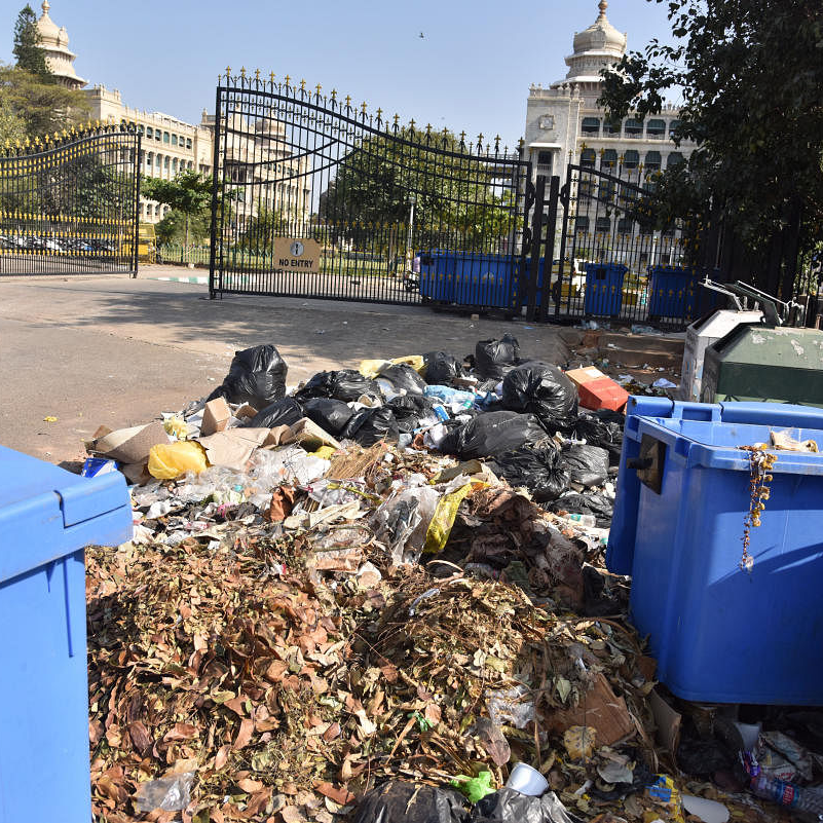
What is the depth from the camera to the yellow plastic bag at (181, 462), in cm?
462.9
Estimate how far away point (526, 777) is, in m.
2.438
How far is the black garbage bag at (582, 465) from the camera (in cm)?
515.6
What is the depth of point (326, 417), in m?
5.664
